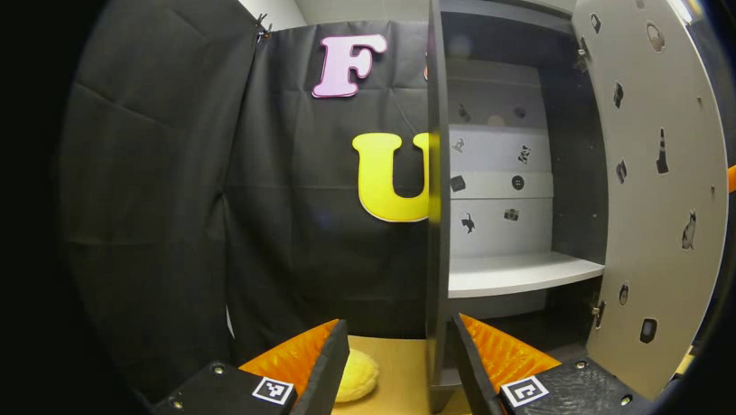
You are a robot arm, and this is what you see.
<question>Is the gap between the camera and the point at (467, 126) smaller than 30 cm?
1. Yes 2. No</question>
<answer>2. No</answer>
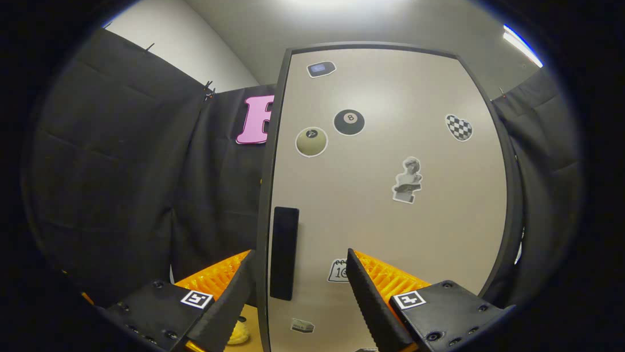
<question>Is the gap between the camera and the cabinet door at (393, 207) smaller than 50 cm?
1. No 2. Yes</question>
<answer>2. Yes</answer>
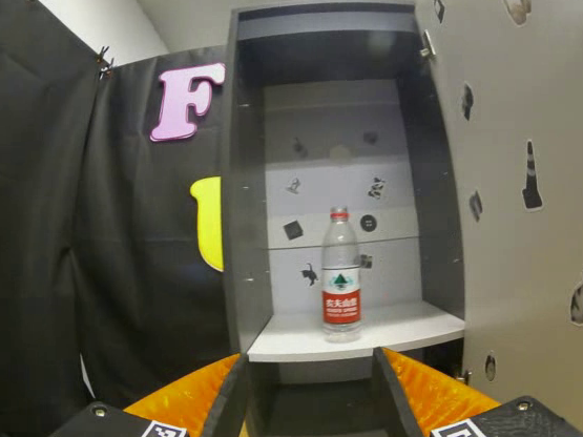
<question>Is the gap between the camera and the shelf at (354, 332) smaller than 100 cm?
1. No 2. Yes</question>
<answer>2. Yes</answer>
